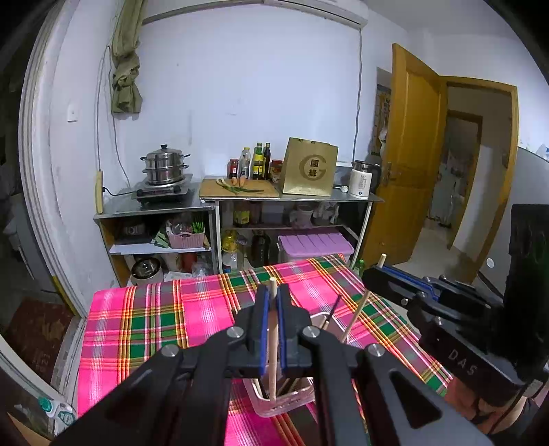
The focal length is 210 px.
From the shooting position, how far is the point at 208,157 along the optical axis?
1361mm

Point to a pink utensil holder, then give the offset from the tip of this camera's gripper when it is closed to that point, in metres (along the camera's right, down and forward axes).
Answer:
(284, 401), offset (0.019, 0.204, 0.102)

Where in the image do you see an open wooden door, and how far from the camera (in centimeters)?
(415, 154), 131.4 centimeters

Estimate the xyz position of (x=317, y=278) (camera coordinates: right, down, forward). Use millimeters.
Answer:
(131, 125, 591)

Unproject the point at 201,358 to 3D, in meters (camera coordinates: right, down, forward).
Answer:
(-0.025, 0.044, 0.063)

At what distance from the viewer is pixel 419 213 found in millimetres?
1669

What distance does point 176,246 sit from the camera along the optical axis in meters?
1.135

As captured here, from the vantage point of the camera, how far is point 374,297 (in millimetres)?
519

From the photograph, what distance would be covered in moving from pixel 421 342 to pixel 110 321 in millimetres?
562

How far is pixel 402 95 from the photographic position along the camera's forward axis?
3.392ft

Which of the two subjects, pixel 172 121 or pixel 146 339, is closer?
pixel 146 339

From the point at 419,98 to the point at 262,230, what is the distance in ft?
5.539

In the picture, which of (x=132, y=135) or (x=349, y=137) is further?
(x=349, y=137)

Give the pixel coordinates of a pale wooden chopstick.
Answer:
(272, 343)

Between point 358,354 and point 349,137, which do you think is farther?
point 349,137

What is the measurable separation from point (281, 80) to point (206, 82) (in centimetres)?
52.5

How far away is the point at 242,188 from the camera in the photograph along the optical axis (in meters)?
1.168

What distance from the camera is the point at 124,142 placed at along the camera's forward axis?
112.2cm

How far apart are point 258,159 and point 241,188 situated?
1.208 ft

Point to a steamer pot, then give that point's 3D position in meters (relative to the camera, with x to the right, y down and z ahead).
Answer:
(166,165), at (-0.591, -0.394, 1.032)

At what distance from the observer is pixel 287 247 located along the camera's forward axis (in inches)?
56.22
